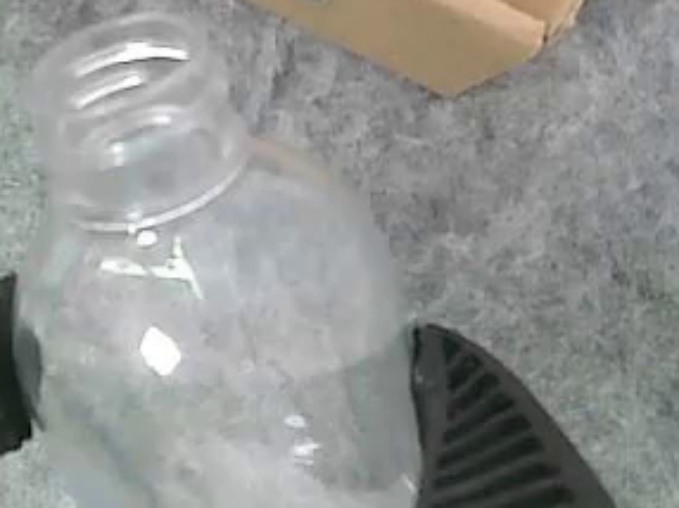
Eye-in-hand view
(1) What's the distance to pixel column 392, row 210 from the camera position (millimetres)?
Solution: 229 mm, roughly.
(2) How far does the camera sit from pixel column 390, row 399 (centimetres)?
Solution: Somewhere near 12.7 cm.
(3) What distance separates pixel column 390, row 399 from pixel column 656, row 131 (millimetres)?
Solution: About 136 mm, straight-line.
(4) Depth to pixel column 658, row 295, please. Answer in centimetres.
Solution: That's 23.7 cm.
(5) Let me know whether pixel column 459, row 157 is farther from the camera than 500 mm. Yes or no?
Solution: No.
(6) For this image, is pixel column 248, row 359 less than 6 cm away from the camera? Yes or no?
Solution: No.
